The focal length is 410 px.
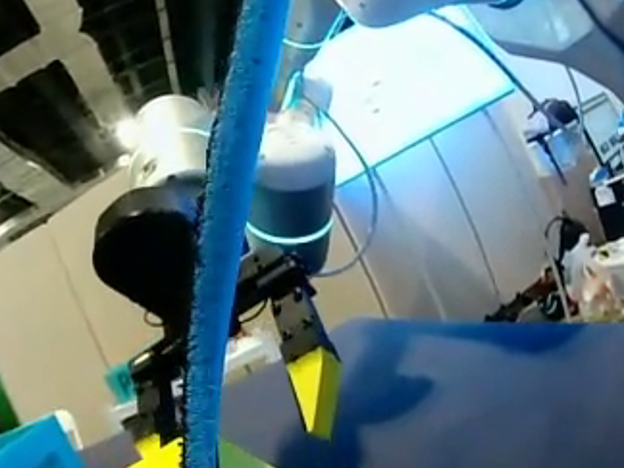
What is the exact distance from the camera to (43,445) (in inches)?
16.79

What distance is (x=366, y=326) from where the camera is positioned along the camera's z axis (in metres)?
0.870

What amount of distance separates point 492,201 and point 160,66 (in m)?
4.872

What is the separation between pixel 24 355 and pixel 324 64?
7.962ft

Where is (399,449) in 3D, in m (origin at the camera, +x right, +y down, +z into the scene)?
(0.091, 0.190, 0.332)

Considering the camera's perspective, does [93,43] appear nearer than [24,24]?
No

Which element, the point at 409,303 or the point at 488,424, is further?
the point at 409,303

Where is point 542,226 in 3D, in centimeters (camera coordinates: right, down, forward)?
(167.6, -10.7, 259.7)

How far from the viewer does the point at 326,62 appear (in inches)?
75.06

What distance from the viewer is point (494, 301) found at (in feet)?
8.039

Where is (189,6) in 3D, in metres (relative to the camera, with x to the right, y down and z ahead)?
(-1.340, -2.949, 4.466)

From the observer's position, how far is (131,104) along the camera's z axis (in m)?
5.646

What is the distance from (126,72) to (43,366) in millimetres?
4598

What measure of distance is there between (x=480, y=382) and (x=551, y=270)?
251.6cm

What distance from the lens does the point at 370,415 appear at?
434mm

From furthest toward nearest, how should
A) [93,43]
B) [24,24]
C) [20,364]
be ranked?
[93,43]
[24,24]
[20,364]

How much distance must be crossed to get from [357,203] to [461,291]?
0.849 metres

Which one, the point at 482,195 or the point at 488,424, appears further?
the point at 482,195

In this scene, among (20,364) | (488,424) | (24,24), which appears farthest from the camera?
(24,24)

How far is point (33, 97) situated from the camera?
4445 mm

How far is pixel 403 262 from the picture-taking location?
7.614 ft

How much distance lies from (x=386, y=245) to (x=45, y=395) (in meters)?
2.258

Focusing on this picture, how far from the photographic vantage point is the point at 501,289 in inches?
97.35
